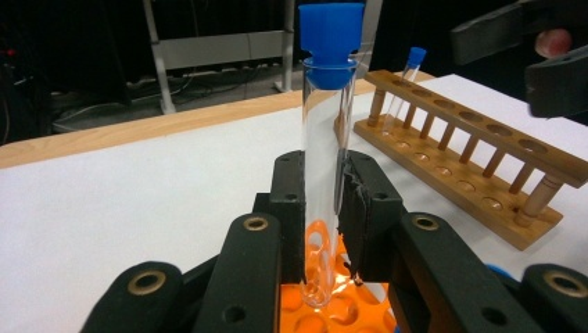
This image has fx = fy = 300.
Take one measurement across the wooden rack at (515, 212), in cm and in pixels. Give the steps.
True size ≈ 21.9 cm
Edge pixels: (367, 119), (548, 203)
Apparent size = √((548 − 367)² + (203 − 119)²) = 200 px
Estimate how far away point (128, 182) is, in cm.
31.9
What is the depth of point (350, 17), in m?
0.062
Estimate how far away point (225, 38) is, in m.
1.660
